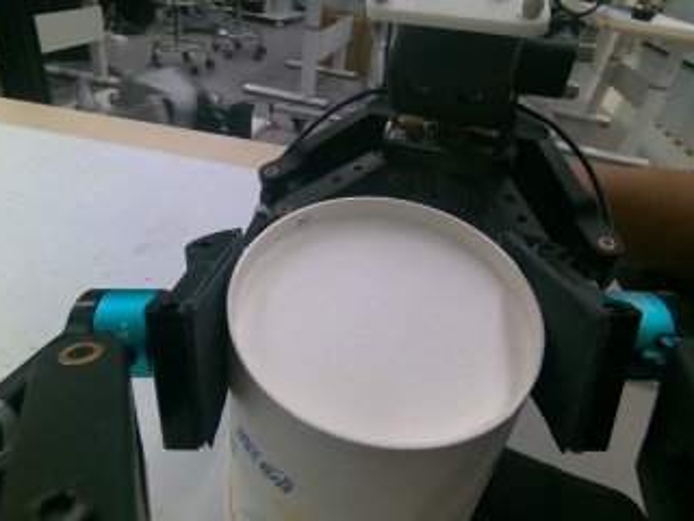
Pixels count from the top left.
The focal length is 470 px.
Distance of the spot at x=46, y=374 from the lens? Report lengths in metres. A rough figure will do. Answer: Roughly 0.06 m
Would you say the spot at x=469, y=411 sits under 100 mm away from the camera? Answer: Yes
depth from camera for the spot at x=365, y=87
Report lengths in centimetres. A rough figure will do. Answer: Roughly 299 cm
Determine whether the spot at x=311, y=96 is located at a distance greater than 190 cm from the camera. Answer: Yes
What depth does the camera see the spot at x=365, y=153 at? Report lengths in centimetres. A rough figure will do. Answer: Roughly 19 cm
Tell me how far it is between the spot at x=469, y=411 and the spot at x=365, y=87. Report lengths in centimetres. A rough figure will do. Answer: Roughly 312 cm
